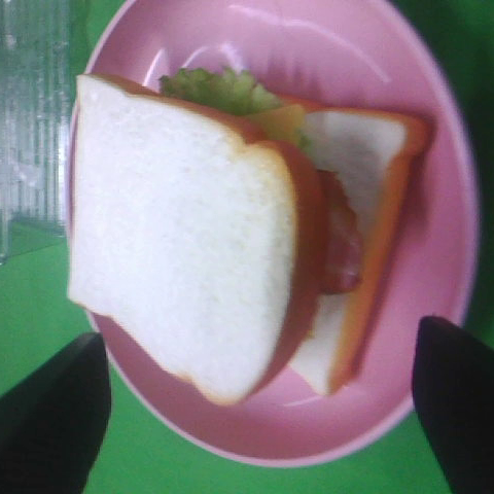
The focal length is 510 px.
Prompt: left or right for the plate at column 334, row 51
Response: For the plate at column 334, row 51, it's right.

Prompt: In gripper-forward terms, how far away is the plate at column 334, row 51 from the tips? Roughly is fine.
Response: 5 inches forward.

